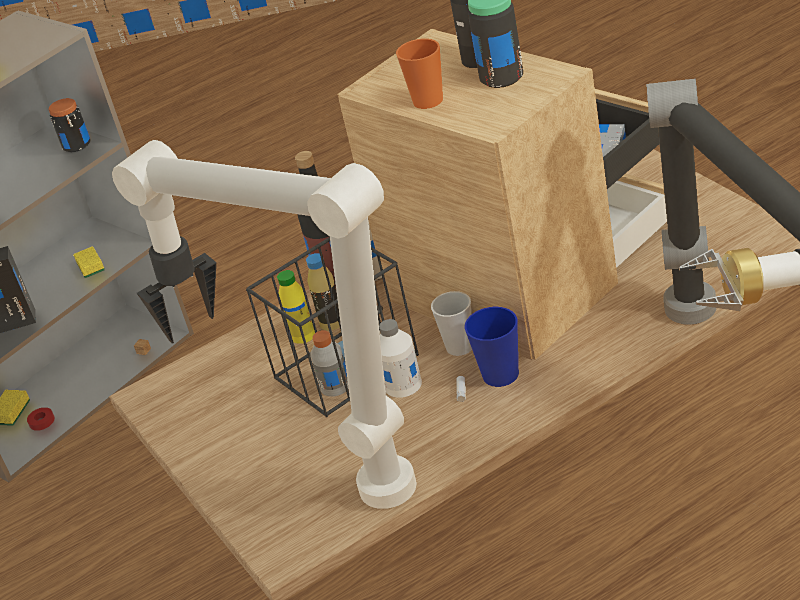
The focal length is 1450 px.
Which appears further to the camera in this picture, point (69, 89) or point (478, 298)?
point (69, 89)

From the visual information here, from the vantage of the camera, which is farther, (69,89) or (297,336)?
(69,89)

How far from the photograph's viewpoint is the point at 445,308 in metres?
2.49

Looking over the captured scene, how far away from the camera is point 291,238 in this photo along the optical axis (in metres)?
4.37

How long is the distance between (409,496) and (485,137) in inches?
22.08

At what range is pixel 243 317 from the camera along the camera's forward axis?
13.436 feet

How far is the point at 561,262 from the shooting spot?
7.911 ft

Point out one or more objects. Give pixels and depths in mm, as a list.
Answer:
- cup (494, 344): 2335 mm
- bottle (294, 306): 2548 mm

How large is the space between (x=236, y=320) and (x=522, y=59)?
1893 millimetres

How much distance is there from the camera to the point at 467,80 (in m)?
2.35

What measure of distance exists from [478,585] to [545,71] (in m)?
1.29

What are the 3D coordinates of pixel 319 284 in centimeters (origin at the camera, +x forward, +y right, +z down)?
(255.1, -14.1, -2.7)

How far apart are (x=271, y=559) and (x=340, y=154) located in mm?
2645

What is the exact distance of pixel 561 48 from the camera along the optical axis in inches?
195.79

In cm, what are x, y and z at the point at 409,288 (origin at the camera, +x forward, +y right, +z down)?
(257.9, 1.7, -2.0)

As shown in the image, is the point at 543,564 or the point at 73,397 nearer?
the point at 543,564

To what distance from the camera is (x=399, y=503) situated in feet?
7.31

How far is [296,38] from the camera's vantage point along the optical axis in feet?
17.76
